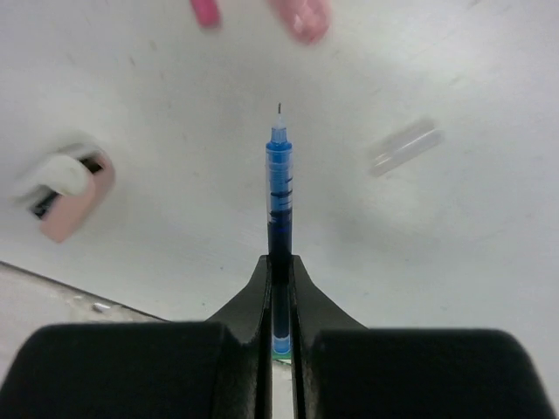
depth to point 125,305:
25.7cm
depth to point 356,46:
17.9cm
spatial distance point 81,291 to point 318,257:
18.0cm
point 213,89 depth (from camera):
19.3cm
